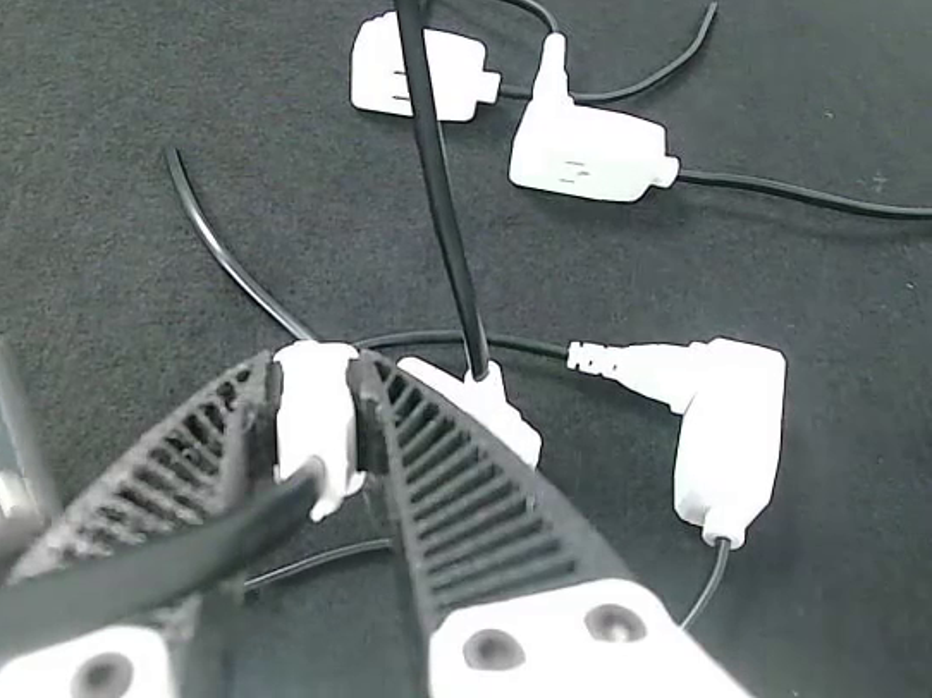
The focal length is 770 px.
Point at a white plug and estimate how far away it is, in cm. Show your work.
Location: (315, 434)
Edges: (275, 431), (356, 431)
Size in the image = 356 - 275 = 81 px
Actual size ~ 1.2 cm
Depth = focal length * actual size / size in the image = 770 * 1.2 / 81 = 11.4 cm
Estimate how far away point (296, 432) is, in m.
0.119
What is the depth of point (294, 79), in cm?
30.1
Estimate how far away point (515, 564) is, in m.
0.090
